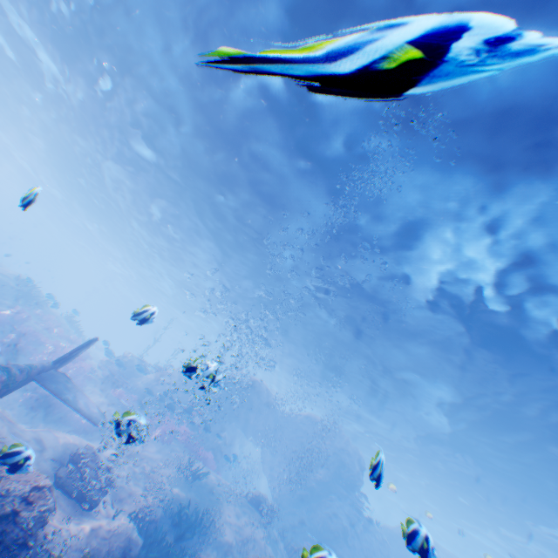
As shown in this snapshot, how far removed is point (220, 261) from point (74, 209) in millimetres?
31254

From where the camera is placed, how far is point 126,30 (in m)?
11.6

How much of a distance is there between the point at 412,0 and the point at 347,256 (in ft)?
28.1

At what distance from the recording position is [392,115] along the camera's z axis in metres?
7.97

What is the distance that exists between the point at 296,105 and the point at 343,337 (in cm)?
1387

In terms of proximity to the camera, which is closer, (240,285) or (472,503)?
(240,285)

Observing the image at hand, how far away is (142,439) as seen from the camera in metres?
4.20

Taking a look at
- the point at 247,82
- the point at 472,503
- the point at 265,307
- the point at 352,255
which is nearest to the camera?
the point at 247,82

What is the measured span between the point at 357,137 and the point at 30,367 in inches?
457

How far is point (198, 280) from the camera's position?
28.4 metres

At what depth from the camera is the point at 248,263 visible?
1945 cm

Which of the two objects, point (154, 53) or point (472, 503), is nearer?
point (154, 53)

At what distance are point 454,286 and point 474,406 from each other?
29.3 ft

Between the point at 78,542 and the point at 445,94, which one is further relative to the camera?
the point at 445,94

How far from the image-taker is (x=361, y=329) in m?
16.6

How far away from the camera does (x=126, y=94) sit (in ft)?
47.8

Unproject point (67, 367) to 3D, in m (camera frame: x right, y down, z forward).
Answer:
(-13.11, 5.49, 17.30)

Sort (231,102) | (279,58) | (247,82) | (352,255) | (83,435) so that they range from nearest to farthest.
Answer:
1. (279,58)
2. (247,82)
3. (231,102)
4. (352,255)
5. (83,435)

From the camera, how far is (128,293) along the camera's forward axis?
214 ft

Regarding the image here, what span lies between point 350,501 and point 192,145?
86.8 ft

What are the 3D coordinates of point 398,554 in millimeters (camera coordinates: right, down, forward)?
(10494, 24155, 24422)

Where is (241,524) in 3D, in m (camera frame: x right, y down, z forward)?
(-1.74, 11.28, 12.83)

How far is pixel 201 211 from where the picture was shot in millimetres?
18281
